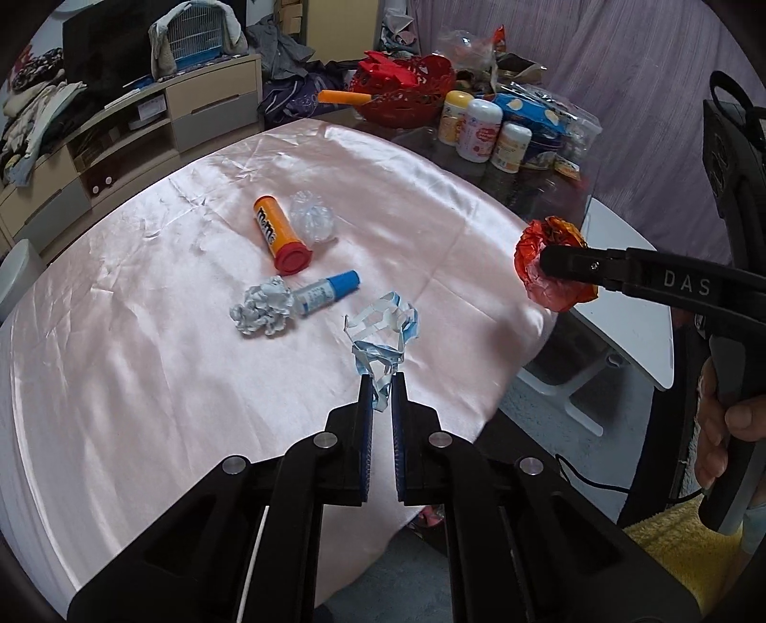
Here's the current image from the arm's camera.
(1) Roughly how far is the glossy pale pink satin cloth near 144,336 from the blue cap near 344,282 in the actual scene?
[A] 0.114m
[B] 0.186m
Solution: B
(2) Which sits in front relative to the camera, the red openwork basket near 407,91 or the glossy pale pink satin cloth near 144,336?
[A] the glossy pale pink satin cloth
[B] the red openwork basket
Solution: A
(3) Depth estimate for the red cap near 293,259, please.
[A] 0.080m
[B] 0.409m
[C] 0.138m
[D] 0.238m
Solution: D
(4) Measure the straight-line distance from the red openwork basket near 407,91 to the red cap near 293,259.
[A] 0.351m
[B] 0.200m
Solution: A
(5) Quick check: width of the red cap near 293,259?
[A] 0.032m
[B] 0.017m
Solution: A
